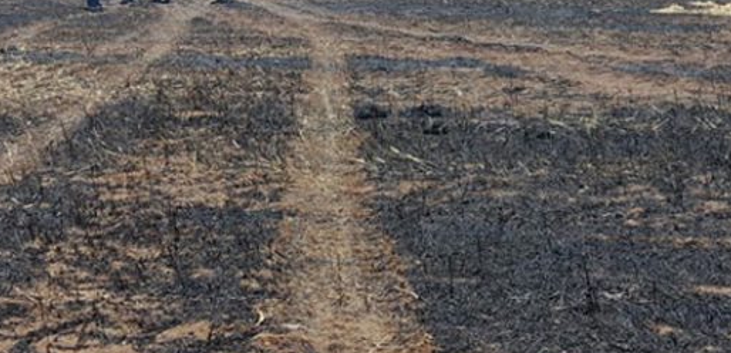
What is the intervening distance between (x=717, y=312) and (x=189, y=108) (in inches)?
252

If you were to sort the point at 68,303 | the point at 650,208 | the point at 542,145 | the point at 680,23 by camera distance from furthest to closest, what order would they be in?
the point at 680,23, the point at 542,145, the point at 650,208, the point at 68,303

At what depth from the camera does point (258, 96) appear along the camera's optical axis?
37.3 ft

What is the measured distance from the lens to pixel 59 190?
779 centimetres

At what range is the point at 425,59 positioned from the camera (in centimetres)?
1402

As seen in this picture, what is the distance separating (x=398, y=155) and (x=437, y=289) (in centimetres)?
296

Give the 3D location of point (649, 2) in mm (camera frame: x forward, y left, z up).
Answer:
(21669, -5326, 3269)

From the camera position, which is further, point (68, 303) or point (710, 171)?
point (710, 171)

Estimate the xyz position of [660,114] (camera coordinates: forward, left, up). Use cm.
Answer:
(992, -253, 53)

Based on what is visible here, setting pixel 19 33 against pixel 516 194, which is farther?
pixel 19 33

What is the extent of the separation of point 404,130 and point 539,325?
4.42 metres

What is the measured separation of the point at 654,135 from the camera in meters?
9.03

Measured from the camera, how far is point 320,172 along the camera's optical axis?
26.8 feet

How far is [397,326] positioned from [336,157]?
3503mm

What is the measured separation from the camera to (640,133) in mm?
9166

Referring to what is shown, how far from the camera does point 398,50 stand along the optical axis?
14.9 meters

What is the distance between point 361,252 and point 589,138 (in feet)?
10.8

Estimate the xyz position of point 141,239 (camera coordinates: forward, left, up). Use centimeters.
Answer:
(663, 127, -36)

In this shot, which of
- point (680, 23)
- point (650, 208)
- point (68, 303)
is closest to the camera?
point (68, 303)

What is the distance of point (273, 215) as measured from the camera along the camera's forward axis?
23.3 feet

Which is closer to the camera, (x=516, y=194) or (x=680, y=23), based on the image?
(x=516, y=194)

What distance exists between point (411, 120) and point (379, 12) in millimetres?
11009

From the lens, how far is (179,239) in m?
6.63
